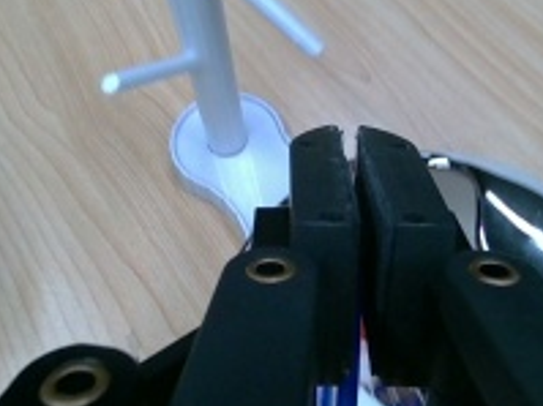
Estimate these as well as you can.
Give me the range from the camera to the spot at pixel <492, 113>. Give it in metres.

0.309 meters

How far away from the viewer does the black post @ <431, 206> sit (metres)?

not visible

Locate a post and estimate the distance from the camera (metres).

<192, 6>, 0.208 meters

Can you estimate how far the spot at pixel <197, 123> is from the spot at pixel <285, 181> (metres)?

0.056 meters

